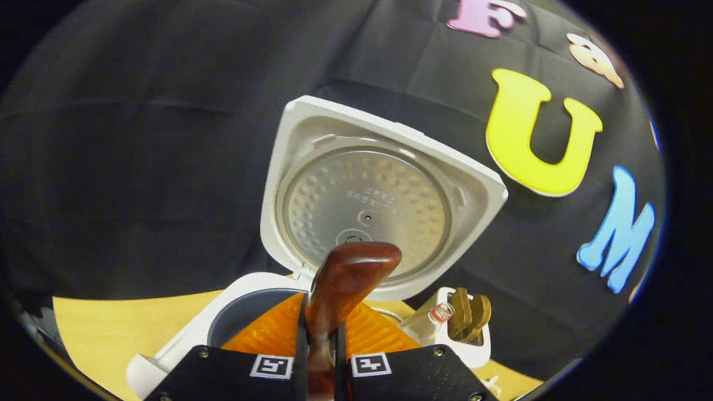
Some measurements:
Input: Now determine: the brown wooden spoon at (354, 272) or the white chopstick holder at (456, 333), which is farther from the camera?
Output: the white chopstick holder
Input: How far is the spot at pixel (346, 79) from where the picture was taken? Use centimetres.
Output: roughly 66.5 centimetres
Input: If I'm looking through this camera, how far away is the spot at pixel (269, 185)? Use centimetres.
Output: roughly 21.7 centimetres
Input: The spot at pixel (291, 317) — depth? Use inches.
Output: roughly 4.0 inches
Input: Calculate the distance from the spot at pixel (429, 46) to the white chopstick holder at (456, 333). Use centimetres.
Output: roughly 80.0 centimetres
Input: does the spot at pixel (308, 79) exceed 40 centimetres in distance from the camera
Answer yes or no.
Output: yes
